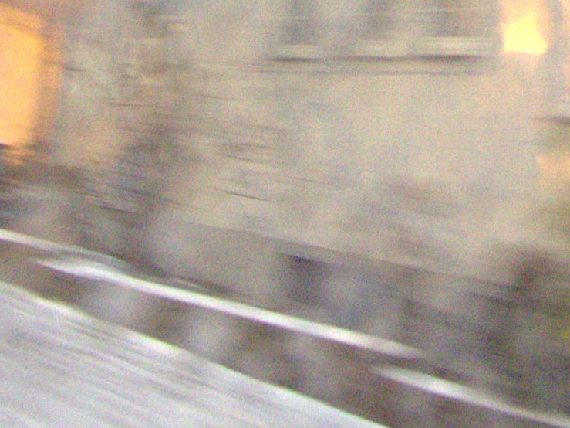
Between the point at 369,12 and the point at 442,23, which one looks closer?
the point at 442,23

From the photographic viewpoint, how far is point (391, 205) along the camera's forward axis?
6672 mm

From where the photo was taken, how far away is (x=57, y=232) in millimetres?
7204

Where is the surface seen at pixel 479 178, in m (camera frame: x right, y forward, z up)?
(1.55, 5.99, 0.27)

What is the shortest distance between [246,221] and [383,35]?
8.34ft

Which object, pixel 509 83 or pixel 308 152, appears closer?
pixel 509 83

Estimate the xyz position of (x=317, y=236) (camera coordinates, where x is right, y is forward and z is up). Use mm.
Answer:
(319, 7319, -200)

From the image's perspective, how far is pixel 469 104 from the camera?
6096 mm

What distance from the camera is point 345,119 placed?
712 centimetres

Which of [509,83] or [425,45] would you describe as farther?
[425,45]

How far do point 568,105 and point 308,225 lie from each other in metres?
2.86

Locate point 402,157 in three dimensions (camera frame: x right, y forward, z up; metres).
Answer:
(1.02, 6.63, 0.47)

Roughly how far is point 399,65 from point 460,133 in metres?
0.88

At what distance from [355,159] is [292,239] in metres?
1.07

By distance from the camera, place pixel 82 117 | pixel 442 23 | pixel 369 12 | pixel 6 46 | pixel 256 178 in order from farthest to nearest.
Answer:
pixel 6 46, pixel 82 117, pixel 256 178, pixel 369 12, pixel 442 23

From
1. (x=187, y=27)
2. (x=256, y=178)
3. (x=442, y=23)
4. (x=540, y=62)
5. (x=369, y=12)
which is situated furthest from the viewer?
(x=187, y=27)

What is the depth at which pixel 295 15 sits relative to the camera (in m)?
7.81

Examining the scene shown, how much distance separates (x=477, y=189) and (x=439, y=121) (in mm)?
712

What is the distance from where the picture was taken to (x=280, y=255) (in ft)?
25.3

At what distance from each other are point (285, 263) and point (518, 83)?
3.00 meters

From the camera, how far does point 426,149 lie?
6.43m

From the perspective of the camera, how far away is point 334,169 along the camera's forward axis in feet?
23.8

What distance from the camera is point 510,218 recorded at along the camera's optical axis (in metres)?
5.74
